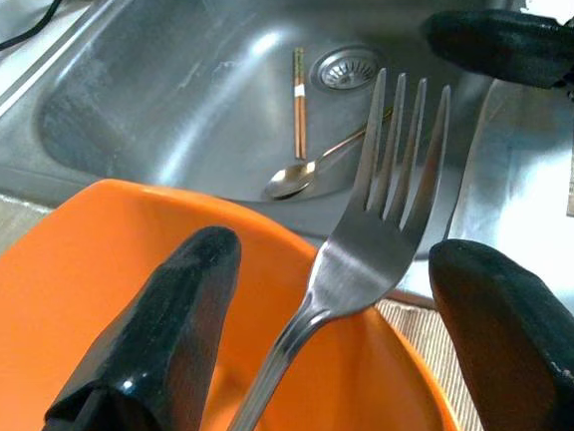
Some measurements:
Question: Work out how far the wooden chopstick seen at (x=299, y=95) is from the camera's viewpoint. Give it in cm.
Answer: Its depth is about 56.7 cm.

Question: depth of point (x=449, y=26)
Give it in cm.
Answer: Around 17.7 cm.

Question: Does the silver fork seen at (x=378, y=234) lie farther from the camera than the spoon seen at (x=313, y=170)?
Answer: No.

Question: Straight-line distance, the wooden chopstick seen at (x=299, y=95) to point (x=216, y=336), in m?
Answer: About 0.518 m, straight-line.

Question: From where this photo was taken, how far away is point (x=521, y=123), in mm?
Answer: Looks like 209 mm.

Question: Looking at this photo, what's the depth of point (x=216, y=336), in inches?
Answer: Maybe 3.5 in.

